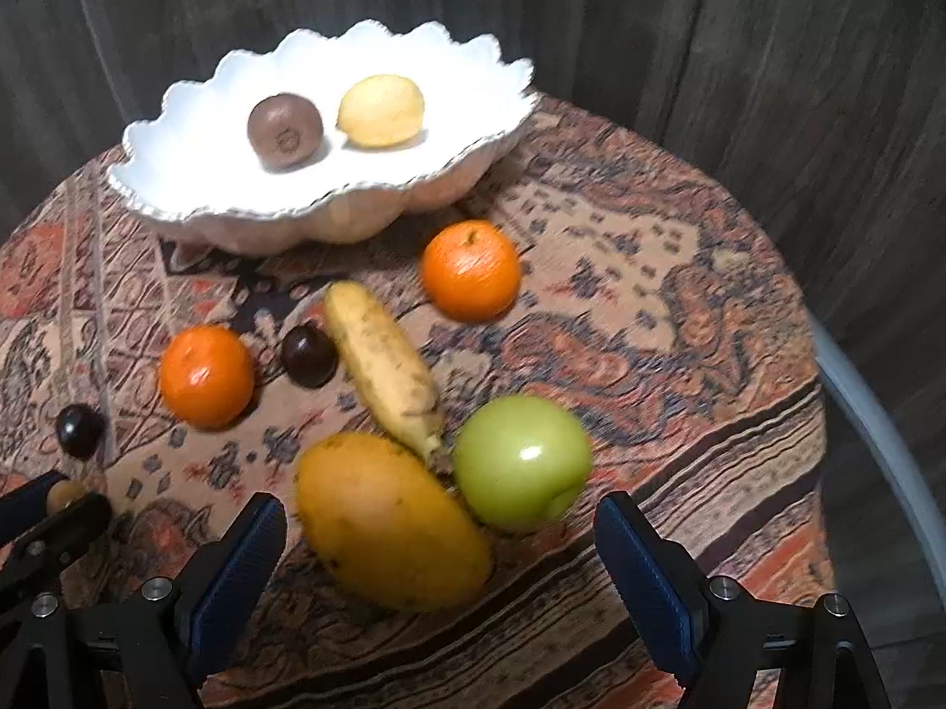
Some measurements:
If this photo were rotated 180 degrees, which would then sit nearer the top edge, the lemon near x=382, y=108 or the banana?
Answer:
The banana
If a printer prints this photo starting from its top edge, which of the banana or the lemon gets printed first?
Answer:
The lemon
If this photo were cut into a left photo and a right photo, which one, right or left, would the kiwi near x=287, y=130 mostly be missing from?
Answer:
Right
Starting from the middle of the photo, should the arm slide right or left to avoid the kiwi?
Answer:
Right
